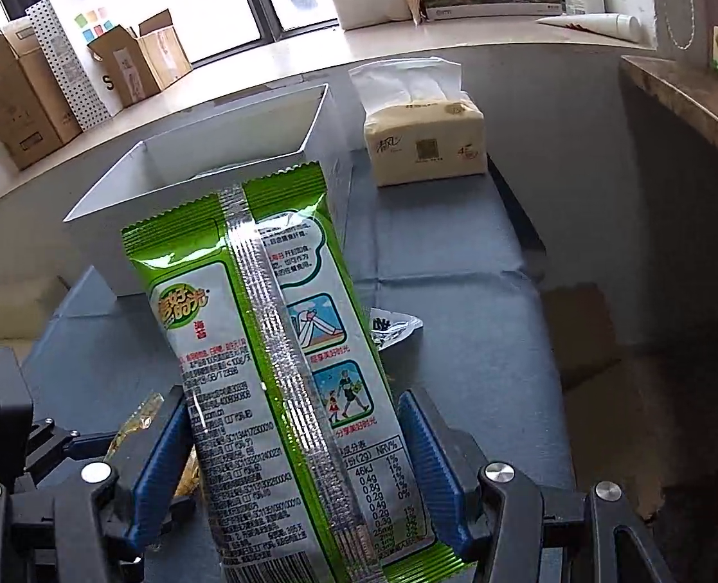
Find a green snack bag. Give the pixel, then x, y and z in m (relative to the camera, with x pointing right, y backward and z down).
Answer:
(277, 363), at (-0.023, -0.110, 0.021)

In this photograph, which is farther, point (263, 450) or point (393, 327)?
point (393, 327)

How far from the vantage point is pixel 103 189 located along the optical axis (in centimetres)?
40.7

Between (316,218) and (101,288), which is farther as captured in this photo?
(101,288)

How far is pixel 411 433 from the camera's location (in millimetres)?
107

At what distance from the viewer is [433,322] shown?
0.986 feet

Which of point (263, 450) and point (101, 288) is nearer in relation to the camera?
point (263, 450)

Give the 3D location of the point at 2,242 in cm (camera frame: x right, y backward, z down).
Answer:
(-93.8, -72.9, -13.7)

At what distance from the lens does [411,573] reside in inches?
3.79

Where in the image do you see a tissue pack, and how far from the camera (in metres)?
(425,141), 0.409 metres

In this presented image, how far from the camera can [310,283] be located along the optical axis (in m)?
0.124

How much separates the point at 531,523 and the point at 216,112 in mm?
608

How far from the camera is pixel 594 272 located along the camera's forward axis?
0.682m

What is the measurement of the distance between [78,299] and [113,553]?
0.509 m

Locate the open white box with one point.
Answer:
(200, 170)

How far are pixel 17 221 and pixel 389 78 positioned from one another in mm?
899

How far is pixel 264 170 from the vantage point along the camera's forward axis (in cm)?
29.9

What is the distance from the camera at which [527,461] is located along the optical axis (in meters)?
0.210

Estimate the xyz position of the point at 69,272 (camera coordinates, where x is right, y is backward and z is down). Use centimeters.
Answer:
(-71.3, -79.0, -5.0)

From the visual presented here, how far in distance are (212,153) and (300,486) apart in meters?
0.500
